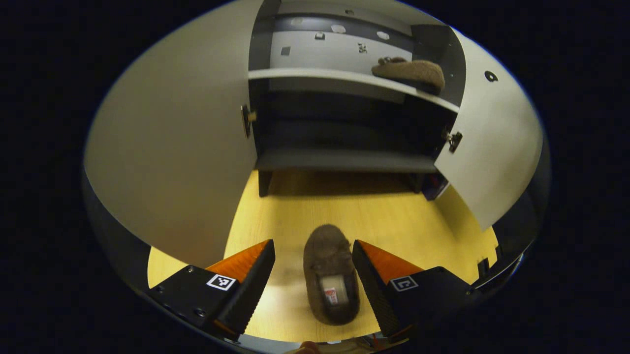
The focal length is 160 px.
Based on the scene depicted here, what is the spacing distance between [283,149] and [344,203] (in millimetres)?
216

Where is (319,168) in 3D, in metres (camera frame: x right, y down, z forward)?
(0.009, -0.028, 0.326)

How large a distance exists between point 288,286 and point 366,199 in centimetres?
31.2

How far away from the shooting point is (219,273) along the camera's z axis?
7.2cm

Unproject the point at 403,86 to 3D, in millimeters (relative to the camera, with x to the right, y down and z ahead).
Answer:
(172, -208, 217)

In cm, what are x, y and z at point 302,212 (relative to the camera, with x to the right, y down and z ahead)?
(-3.0, 8.7, 37.3)

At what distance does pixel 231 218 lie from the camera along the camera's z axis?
7.67 inches

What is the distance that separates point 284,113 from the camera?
20.34 inches

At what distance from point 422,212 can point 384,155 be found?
22.7cm

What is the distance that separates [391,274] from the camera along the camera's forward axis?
76mm

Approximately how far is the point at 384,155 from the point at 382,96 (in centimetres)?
30.8

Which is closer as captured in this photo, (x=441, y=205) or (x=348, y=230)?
(x=348, y=230)

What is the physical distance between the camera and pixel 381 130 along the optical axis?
51.5 cm

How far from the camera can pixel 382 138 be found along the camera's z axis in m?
0.452

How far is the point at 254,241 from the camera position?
30.4 cm

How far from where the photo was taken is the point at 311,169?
324 millimetres

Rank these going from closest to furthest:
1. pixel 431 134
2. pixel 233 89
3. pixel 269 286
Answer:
pixel 233 89
pixel 269 286
pixel 431 134

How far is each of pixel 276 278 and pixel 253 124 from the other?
34.3 cm

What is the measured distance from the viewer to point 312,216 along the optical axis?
36.6 centimetres

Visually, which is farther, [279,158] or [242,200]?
[242,200]

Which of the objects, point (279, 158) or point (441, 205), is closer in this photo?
point (279, 158)

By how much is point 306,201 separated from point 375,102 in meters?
0.473

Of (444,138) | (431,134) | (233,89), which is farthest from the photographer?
(431,134)
